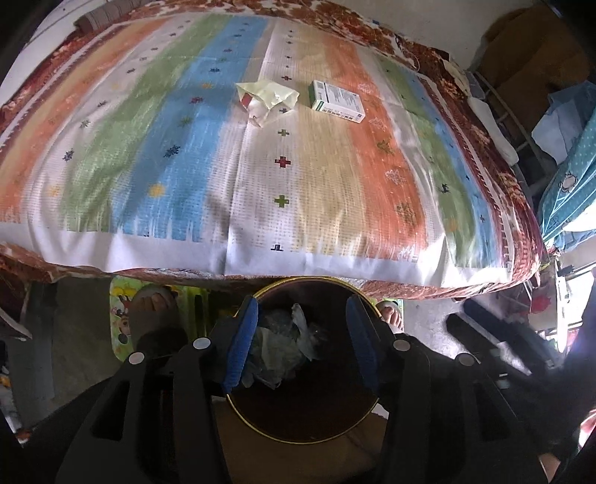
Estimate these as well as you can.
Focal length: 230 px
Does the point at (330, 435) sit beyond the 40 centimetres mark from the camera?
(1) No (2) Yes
1
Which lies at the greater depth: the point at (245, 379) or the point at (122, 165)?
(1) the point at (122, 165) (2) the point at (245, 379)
2
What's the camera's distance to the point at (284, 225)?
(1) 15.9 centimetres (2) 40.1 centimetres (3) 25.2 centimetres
3
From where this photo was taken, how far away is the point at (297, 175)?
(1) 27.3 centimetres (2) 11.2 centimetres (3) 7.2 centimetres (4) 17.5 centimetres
1
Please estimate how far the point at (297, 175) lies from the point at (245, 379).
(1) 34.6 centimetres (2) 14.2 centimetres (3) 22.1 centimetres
1
